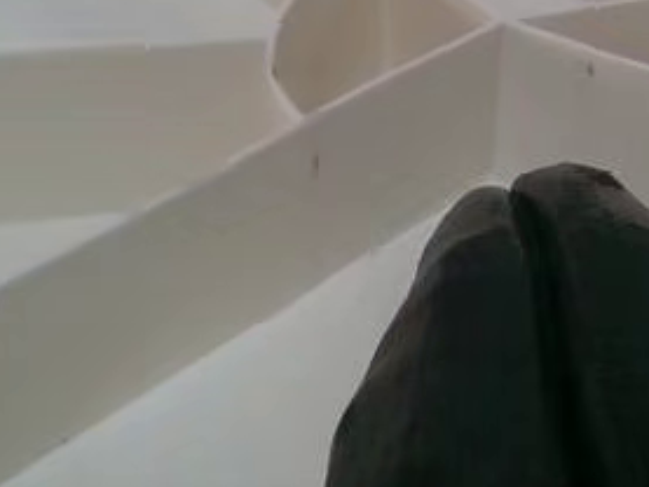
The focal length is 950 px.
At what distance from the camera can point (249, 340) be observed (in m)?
0.16

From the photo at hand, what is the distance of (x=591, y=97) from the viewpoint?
149mm

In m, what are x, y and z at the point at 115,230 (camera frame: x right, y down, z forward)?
(-0.028, -0.002, 0.137)

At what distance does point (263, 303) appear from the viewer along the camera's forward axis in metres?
0.16

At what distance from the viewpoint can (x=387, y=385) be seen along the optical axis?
0.07m

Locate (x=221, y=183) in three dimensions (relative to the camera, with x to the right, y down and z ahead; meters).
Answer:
(-0.014, -0.009, 0.139)

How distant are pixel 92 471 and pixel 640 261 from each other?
0.10 meters

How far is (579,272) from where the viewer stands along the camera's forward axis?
6.7cm

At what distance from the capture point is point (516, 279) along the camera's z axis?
6.8 cm

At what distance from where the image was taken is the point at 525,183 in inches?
3.32

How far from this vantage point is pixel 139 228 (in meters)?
0.14

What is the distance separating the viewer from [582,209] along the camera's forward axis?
7.7 cm

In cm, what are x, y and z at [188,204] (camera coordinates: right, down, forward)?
(-1.9, -0.6, 13.9)
